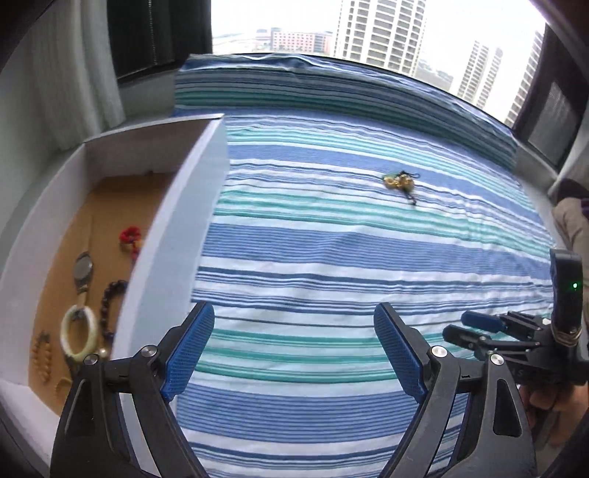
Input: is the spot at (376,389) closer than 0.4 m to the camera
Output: Yep.
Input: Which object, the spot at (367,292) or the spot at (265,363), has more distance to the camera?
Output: spot at (367,292)
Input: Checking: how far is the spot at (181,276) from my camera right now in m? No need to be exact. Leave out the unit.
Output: 0.21
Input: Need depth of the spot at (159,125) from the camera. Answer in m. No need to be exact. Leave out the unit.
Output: 0.28
